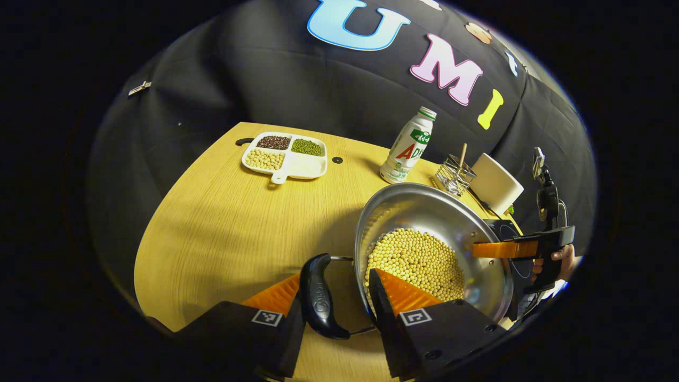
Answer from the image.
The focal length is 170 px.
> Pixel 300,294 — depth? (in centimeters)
around 9.0 cm
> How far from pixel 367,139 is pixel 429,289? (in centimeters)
around 54.3 cm
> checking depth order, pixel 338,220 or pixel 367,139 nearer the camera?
pixel 338,220
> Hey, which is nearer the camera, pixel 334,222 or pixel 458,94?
pixel 334,222
